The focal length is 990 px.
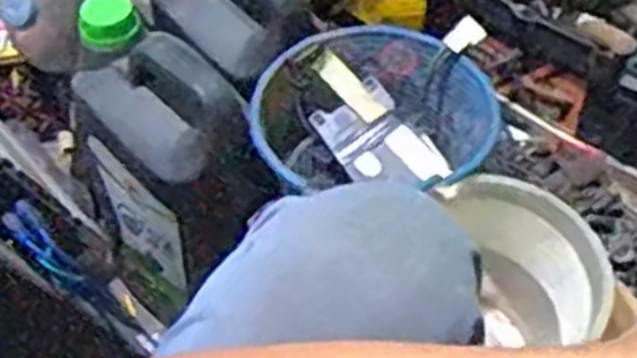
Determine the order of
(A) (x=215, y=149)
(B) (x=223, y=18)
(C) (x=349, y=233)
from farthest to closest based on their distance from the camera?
1. (B) (x=223, y=18)
2. (A) (x=215, y=149)
3. (C) (x=349, y=233)

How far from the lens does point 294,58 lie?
0.868 metres

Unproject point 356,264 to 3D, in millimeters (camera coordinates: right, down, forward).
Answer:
(17, 39, 453)

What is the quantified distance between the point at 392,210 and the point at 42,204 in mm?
442

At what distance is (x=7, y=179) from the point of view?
766mm

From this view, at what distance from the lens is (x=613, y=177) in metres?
1.059

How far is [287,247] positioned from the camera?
1.524 feet

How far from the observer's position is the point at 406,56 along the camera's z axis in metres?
0.878

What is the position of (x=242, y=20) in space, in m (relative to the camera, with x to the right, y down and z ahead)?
(-0.070, -0.145, 0.917)

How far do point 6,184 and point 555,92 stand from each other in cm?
59.4

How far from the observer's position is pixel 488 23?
3.485ft

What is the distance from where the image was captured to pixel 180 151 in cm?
84.7

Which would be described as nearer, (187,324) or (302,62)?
(187,324)

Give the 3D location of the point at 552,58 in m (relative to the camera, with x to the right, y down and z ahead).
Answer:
(0.235, -0.122, 1.064)

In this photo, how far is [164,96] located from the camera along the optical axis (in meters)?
0.838

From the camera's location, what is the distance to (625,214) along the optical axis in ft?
3.406

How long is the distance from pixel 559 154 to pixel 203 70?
0.449 metres

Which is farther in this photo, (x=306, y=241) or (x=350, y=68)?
(x=350, y=68)

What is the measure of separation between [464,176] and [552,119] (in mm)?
347

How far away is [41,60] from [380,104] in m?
0.404

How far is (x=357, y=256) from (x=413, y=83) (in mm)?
449

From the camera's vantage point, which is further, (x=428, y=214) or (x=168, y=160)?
(x=168, y=160)

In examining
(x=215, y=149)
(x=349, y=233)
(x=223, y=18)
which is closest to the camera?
(x=349, y=233)
